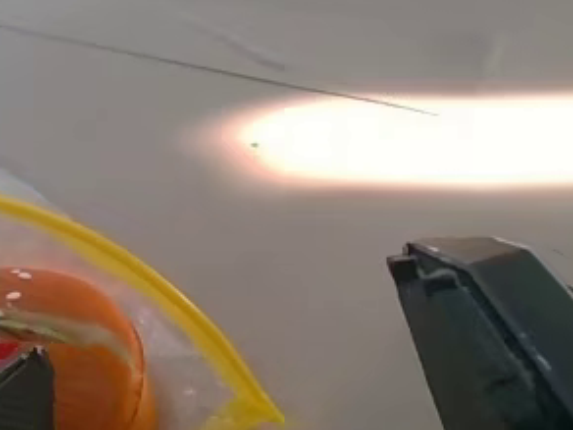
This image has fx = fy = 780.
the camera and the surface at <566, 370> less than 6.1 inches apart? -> Yes
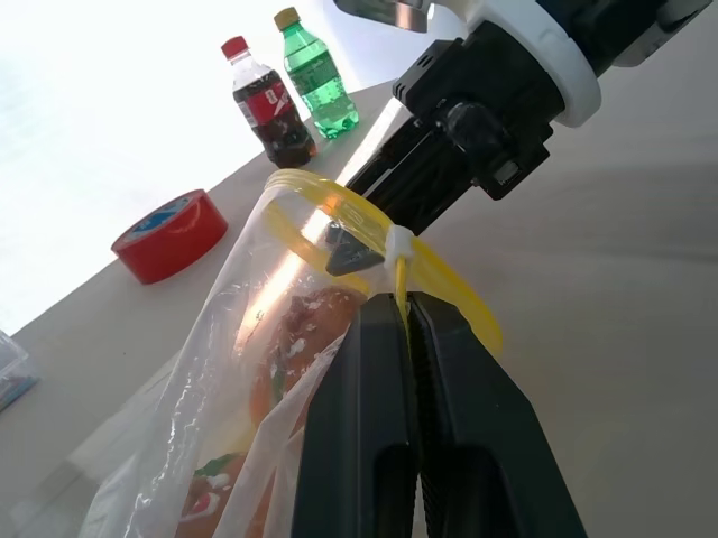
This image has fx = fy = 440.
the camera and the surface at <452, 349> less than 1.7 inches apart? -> No
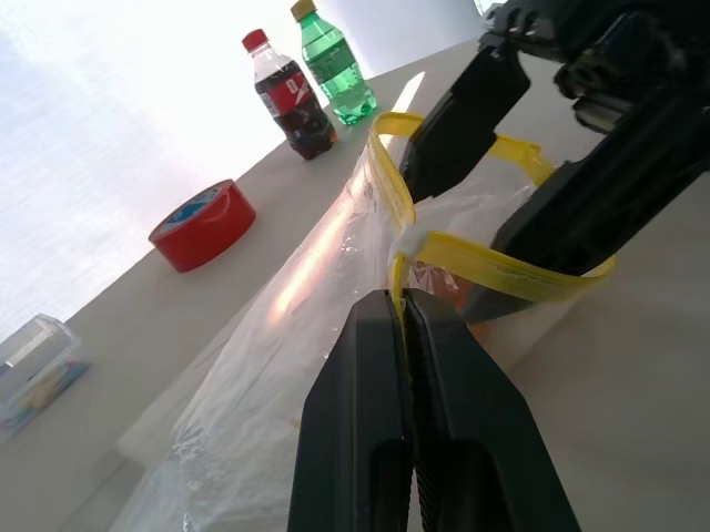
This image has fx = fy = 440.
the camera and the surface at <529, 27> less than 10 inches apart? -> Yes
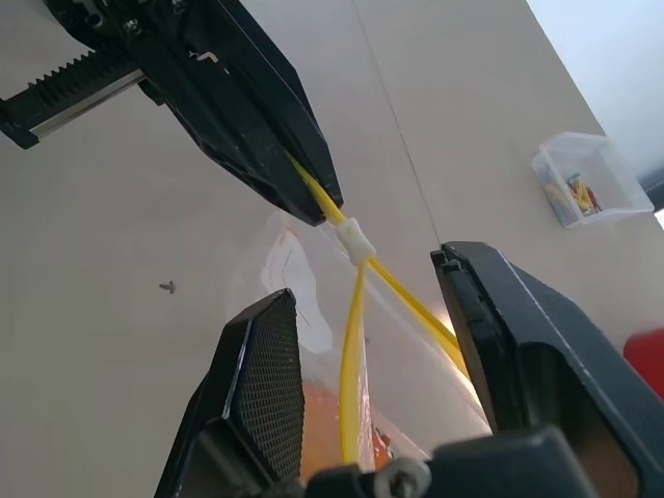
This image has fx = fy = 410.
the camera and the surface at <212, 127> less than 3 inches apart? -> No
